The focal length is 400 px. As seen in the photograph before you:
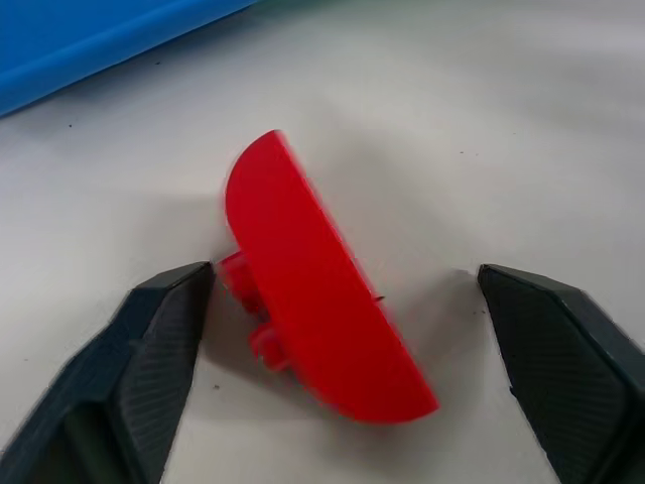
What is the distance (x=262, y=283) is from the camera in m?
0.081

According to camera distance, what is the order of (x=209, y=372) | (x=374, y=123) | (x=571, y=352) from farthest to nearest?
(x=374, y=123)
(x=209, y=372)
(x=571, y=352)

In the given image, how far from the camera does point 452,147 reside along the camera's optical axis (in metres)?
0.117

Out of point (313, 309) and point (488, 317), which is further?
point (488, 317)

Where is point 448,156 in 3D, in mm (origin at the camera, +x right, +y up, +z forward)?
(37, 25, 116)

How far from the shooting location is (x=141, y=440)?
62 millimetres

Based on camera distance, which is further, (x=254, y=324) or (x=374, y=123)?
(x=374, y=123)

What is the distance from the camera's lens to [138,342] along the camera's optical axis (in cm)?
6.2

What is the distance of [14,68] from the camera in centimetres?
9.6

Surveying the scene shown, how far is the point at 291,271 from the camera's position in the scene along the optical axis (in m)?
0.081

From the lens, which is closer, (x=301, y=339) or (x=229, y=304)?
(x=301, y=339)

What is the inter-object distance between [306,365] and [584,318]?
5.0 cm

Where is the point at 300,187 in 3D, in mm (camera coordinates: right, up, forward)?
(-5, 12, 87)

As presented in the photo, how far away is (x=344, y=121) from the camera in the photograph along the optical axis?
119mm

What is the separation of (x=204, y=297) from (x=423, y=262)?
0.056 m

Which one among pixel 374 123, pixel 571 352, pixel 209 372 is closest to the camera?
pixel 571 352

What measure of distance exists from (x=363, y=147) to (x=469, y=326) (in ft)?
0.189

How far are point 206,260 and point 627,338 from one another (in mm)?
89

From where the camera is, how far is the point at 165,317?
0.071m

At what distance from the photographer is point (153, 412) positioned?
66mm

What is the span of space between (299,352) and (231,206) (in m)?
0.035

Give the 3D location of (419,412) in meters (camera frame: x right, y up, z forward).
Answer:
(0.018, -0.032, 0.075)
